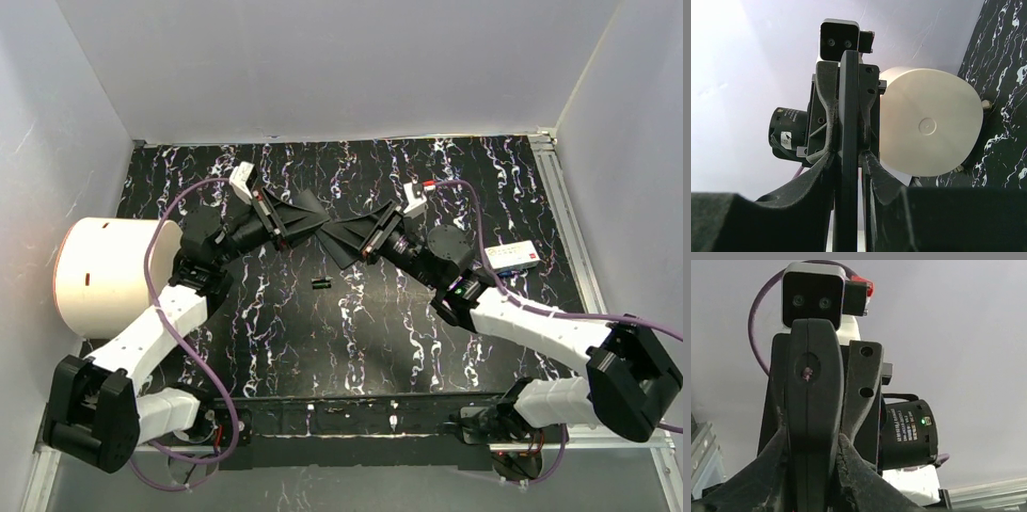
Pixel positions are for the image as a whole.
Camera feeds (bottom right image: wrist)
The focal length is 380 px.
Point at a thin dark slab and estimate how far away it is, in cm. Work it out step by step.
Position in the image: (812, 397)
Edges: (789, 443), (836, 446)
Size in pixels = √((836 − 789)² + (446 − 443)²) = 47 px
Real size ≈ 1.2 cm
Depth = focal length × real size ÷ size in pixels = 380 × 1.2 ÷ 47 = 9.7 cm
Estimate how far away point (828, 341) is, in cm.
9.3
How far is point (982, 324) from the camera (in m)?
0.737
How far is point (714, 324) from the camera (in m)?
0.754
